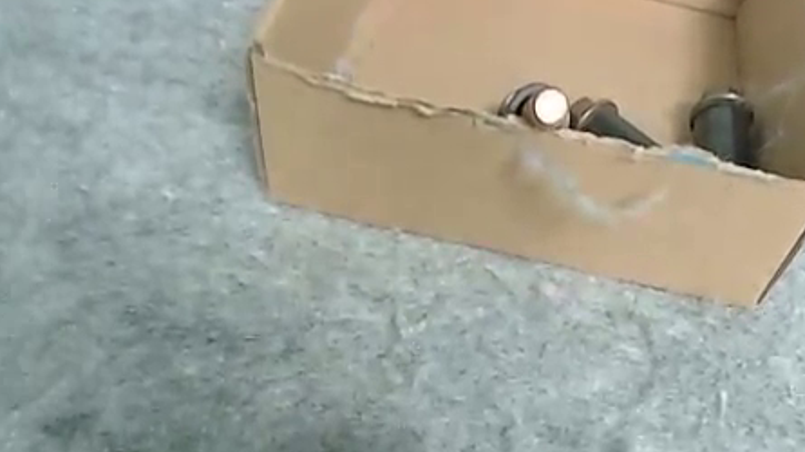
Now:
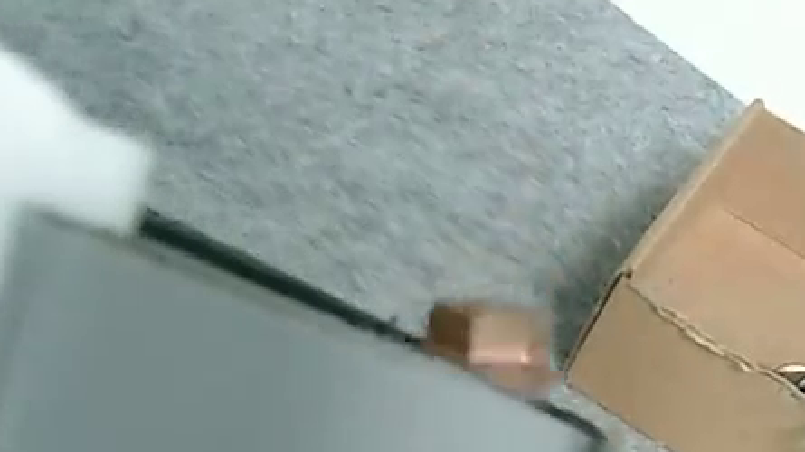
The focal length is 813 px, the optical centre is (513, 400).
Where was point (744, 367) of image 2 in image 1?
[425, 110]
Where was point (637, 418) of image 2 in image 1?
[362, 212]
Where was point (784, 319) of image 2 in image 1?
[512, 44]
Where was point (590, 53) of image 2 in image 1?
out of view
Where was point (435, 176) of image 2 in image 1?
[52, 16]
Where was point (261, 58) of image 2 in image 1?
out of view
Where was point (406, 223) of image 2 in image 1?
[29, 84]
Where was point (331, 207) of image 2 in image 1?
out of view
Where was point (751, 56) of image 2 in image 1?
out of view
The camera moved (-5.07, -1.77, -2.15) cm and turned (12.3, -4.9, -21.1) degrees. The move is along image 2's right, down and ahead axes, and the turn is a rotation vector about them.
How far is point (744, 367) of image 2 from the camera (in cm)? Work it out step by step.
Same point in image 1: (425, 110)
Lens distortion: small
With the camera's turn undone = (425, 110) rotated by (-12.3, 4.9, 21.1) degrees = (570, 293)
Shift in x = 570 - 744 = -174 px
Pixels from centre = 570 - 513 = 57 px
Depth = (focal length * move right - pixels from centre * move ahead) / shift = (813 * (-5.07) - 57 * (-2.15)) / (-174) = (-4121.91 - (-122.55)) / (-174) = -3999.36 / (-174) = 23.0 cm
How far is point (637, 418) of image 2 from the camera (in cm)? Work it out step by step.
Same point in image 1: (362, 212)
Lens distortion: small
With the camera's turn undone = (362, 212) rotated by (-12.3, 4.9, 21.1) degrees = (479, 360)
Shift in x = 479 - 637 = -158 px
Pixels from centre = 479 - 513 = -34 px
Depth = (focal length * move right - pixels from centre * move ahead) / shift = (813 * (-5.07) - (-34) * (-2.15)) / (-158) = (-4121.91 - 73.1) / (-158) = -4195.01 / (-158) = 26.6 cm
